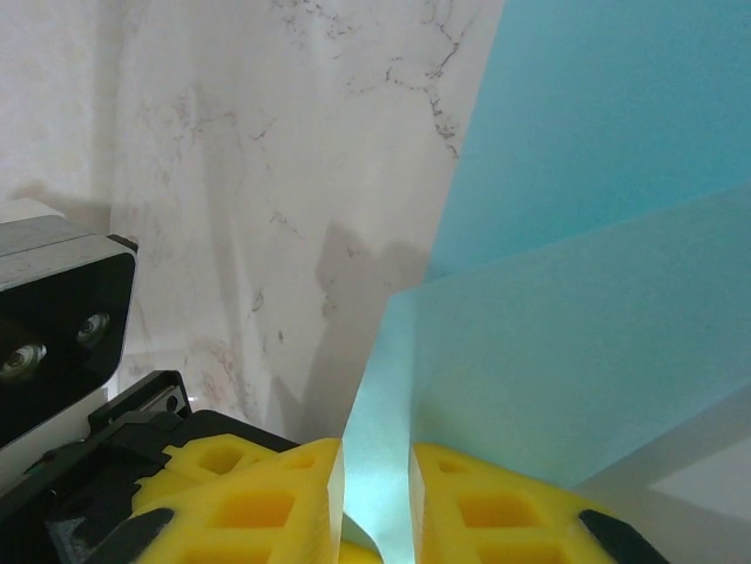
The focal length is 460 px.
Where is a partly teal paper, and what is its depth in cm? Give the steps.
Pixel: (546, 361)
Endpoints: (505, 258), (603, 467)
Span in the image = √((603 - 505)² + (467 - 258)²) = 231 px
Actual span ≈ 3.8 cm
Distance = focal length × actual span / span in the image = 460 × 3.8 / 231 = 7.6 cm
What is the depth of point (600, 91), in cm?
7.7
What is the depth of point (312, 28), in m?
0.163
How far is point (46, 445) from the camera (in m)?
0.135
